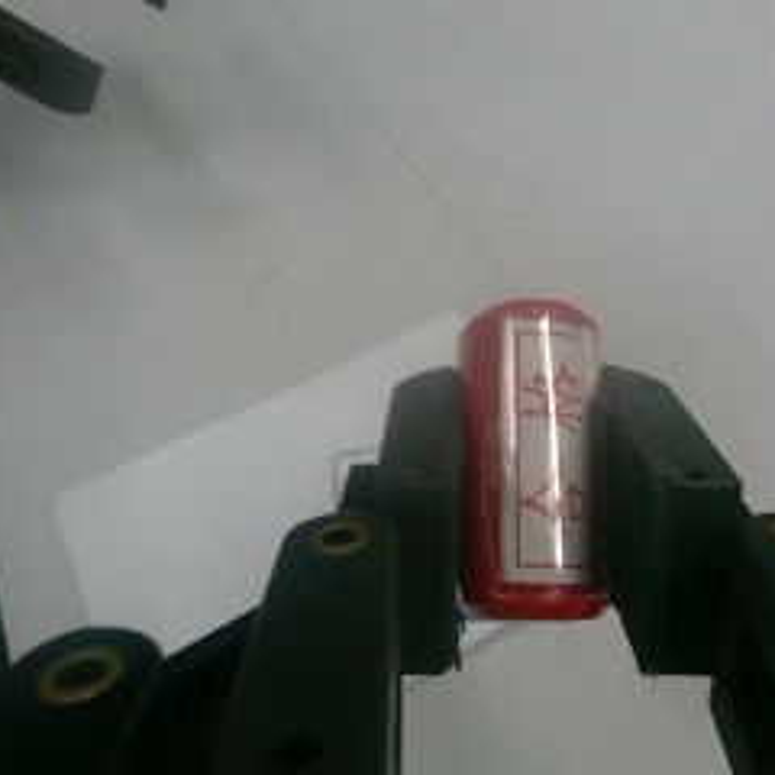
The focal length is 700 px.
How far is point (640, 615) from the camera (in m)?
0.079
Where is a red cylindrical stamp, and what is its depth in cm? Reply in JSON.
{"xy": [534, 569], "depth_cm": 8.9}
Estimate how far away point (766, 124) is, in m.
0.333
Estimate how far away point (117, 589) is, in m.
0.207
